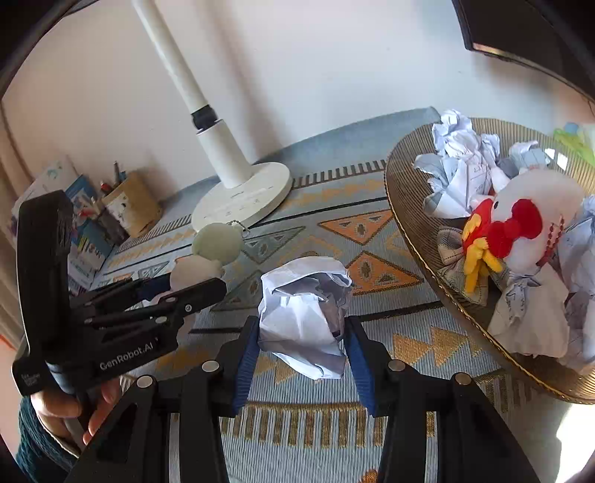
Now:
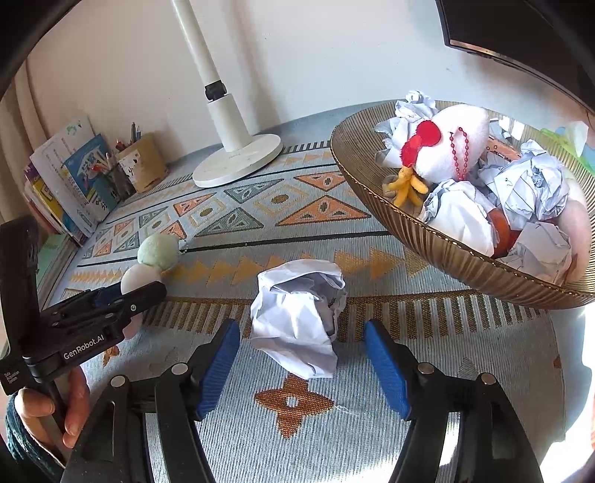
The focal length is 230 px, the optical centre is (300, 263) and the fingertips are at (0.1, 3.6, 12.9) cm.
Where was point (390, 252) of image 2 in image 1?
[452, 329]
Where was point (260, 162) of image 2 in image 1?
[272, 203]
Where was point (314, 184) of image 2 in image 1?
[345, 234]
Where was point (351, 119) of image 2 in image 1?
[393, 159]
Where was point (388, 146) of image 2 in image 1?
[435, 189]
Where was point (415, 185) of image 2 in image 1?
[489, 262]
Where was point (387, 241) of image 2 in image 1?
[446, 314]
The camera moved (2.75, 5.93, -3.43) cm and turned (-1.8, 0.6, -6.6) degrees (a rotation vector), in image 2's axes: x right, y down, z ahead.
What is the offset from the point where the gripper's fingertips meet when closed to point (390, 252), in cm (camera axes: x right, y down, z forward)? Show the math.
In image 1: (452, 329)
Lens distortion: too large to triangulate
Depth ≈ 16.2 cm
Right of the camera ≈ 6.7 cm
Down from the camera ≈ -0.9 cm
From the fingertips = (right, down, depth) - fingertips = (6.7, -0.9, 16.2) - (0.1, 3.6, 12.9) = (6.6, -4.5, 3.3) cm
Is that point where the fingertips would close? no
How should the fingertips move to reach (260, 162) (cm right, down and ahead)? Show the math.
In image 1: (272, 203)
Lens distortion: too large to triangulate
Depth ≈ 29.3 cm
Right of the camera ≈ -5.5 cm
Down from the camera ≈ -14.0 cm
From the fingertips = (right, down, depth) - fingertips = (-5.5, -14.0, 29.3) - (0.1, 3.6, 12.9) = (-5.6, -17.6, 16.4) cm
Is that point where the fingertips would close? no
